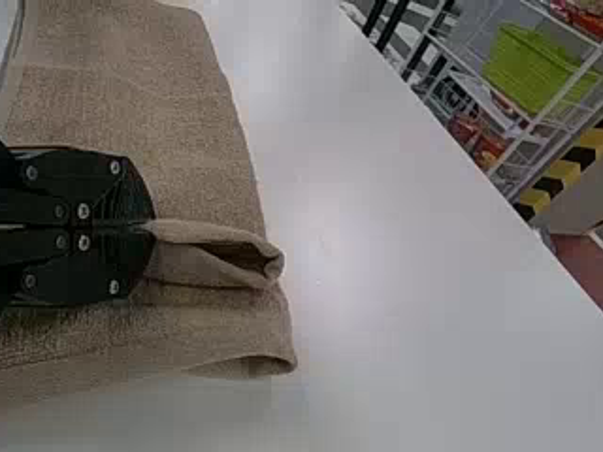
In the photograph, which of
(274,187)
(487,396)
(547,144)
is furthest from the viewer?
(547,144)

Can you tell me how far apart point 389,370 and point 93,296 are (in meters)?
0.169

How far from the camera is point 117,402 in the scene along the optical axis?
0.174 meters

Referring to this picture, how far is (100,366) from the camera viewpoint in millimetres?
174

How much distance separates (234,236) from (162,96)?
155mm

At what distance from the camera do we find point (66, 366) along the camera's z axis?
169 mm

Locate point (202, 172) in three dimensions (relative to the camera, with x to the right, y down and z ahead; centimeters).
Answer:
(-6.5, -3.5, 26.5)

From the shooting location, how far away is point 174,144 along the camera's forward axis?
27.6 centimetres

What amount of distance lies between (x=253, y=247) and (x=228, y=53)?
32.0cm

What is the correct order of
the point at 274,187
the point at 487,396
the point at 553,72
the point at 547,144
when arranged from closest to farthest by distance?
the point at 487,396 < the point at 274,187 < the point at 553,72 < the point at 547,144

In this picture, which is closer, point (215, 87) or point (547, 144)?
point (215, 87)

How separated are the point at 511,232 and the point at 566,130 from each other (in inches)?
53.93

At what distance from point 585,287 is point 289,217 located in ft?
8.116

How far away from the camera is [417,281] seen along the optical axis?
31.2 cm

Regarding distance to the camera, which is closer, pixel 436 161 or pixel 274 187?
pixel 274 187

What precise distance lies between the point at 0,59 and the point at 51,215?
9.36 inches

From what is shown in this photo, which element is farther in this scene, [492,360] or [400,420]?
[492,360]

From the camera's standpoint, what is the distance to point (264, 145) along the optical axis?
358 millimetres

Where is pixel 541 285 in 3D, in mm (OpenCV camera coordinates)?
(220, 55, 378)

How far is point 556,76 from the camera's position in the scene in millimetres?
1352

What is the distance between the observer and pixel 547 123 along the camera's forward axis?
1426 mm

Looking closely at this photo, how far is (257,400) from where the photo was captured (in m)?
0.200

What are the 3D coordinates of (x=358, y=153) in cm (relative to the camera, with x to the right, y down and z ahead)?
(5.8, -7.4, 41.6)
